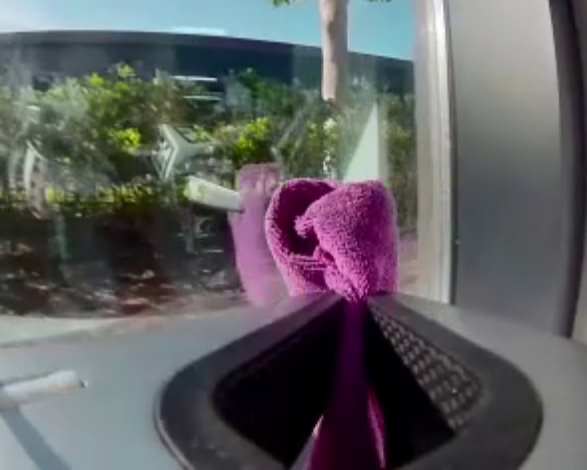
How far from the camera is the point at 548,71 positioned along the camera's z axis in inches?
6.04

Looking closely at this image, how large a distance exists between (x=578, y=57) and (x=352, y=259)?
0.243m

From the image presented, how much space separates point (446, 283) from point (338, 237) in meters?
0.252

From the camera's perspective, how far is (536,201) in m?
0.198

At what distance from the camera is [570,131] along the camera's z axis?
158 millimetres

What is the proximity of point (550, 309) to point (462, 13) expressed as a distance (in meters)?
0.290

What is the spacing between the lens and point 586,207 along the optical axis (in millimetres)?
176

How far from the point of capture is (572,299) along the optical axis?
0.199 m

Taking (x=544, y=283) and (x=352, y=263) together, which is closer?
(x=352, y=263)

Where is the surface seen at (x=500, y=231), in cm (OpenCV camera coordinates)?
(18.6, 0.6, 23.9)

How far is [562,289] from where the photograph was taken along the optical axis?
0.197 meters

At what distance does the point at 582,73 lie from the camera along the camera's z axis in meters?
0.145

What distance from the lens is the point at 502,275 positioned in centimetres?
24.7

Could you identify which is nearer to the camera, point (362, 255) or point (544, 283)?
point (362, 255)

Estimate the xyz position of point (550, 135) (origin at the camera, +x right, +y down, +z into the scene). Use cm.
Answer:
(19.6, -6.7, 17.0)

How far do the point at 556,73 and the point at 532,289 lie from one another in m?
0.187

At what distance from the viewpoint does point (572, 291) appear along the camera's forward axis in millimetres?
197

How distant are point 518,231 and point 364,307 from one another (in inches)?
7.99

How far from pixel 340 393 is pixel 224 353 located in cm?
6.2

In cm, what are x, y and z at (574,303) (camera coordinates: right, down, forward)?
(23.5, 7.7, 20.1)
